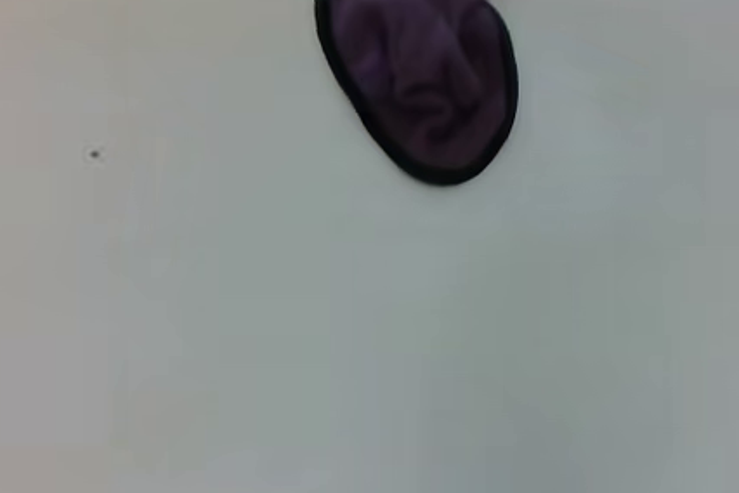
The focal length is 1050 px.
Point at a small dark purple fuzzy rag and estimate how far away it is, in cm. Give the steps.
Pixel: (415, 42)
Opposite edges: (315, 11), (516, 95)
Apparent size = sqrt((516 - 315)**2 + (95 - 11)**2) = 218 px
Real size ~ 13.2 cm
Distance from the camera = focal length * real size / apparent size = 1050 * 13.2 / 218 = 63.6 cm
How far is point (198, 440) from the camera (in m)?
0.497
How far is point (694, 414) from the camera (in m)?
0.522
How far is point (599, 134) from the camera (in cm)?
60.3
